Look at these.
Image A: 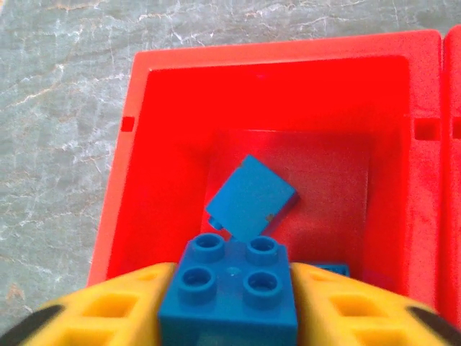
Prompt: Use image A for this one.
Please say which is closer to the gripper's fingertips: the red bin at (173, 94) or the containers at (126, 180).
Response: The containers.

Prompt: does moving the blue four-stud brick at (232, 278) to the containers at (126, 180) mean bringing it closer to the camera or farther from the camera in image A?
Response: Farther.

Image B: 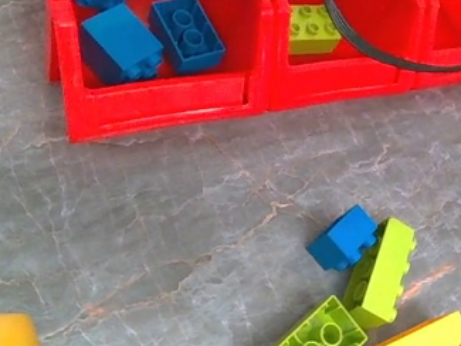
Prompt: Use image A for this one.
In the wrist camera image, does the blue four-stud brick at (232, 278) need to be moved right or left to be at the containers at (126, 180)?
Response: Left.

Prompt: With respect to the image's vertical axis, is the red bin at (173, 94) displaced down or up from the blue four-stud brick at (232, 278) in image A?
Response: Up.

